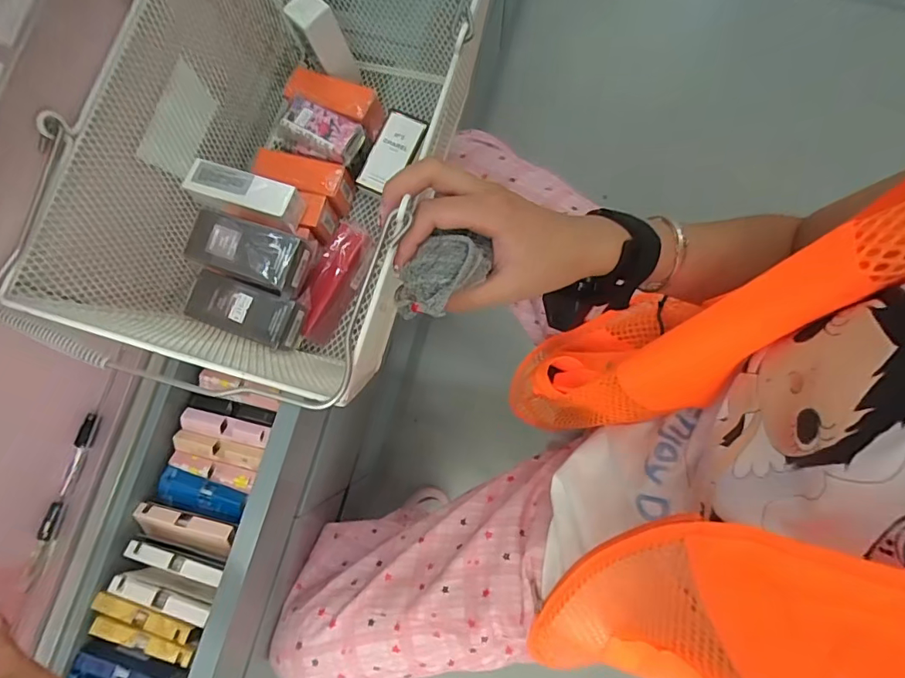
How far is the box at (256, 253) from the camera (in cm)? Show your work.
Opposite edges: (192, 229), (310, 272)
Physical size: about 9.7 cm
Apparent size = sqrt((310 - 192)^2 + (272 - 229)^2) = 126 px
Focal length: about 490 px
Depth = focal length * physical size / apparent size = 490 * 9.7 / 126 = 37.7 cm
